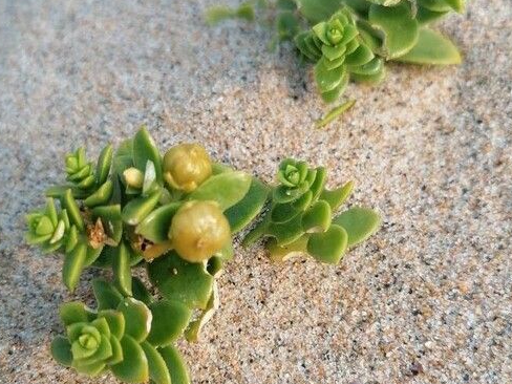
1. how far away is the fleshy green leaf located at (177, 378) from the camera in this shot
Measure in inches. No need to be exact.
7 in
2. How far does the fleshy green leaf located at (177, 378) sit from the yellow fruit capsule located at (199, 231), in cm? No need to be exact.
2 cm
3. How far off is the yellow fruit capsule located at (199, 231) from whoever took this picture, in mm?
161 mm
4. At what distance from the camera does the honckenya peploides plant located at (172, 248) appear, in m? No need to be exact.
0.17 m
